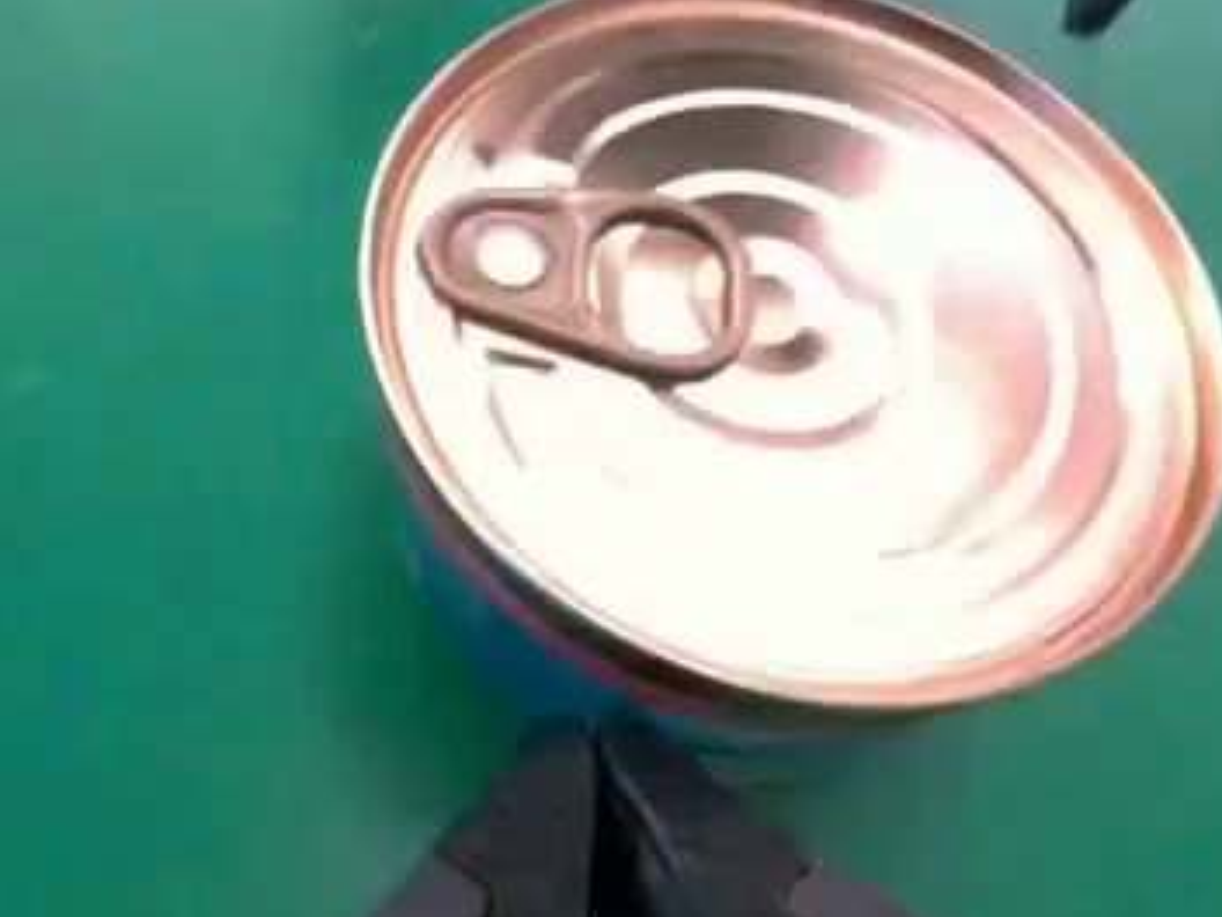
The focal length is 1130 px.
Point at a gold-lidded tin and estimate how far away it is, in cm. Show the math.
Pixel: (831, 526)
Edge pixels: (385, 402), (1206, 282)
Span in the image = √((1206 − 385)² + (402 − 282)²) = 830 px
Physical span ≈ 8.2 cm
Depth = focal length × physical span / span in the image = 1130 × 8.2 / 830 = 11.2 cm
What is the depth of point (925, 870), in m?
0.134
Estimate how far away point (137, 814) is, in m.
0.126
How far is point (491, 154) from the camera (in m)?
0.113
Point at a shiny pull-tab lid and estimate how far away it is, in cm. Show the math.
Pixel: (508, 237)
Edge pixels: (425, 230), (752, 311)
Span in the image = √((752 − 425)² + (311 − 230)²) = 337 px
Physical span ≈ 3.4 cm
Depth = focal length × physical span / span in the image = 1130 × 3.4 / 337 = 11.4 cm
